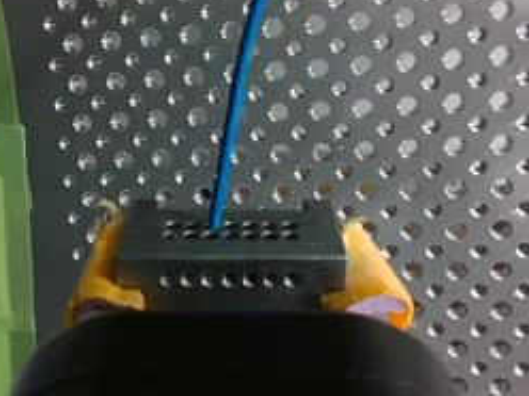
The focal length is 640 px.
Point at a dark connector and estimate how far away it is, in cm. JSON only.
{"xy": [233, 252], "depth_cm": 12.2}
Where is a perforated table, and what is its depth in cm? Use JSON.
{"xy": [459, 99], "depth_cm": 29.5}
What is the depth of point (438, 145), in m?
0.299
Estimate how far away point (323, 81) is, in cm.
30.2
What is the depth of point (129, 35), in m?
0.313
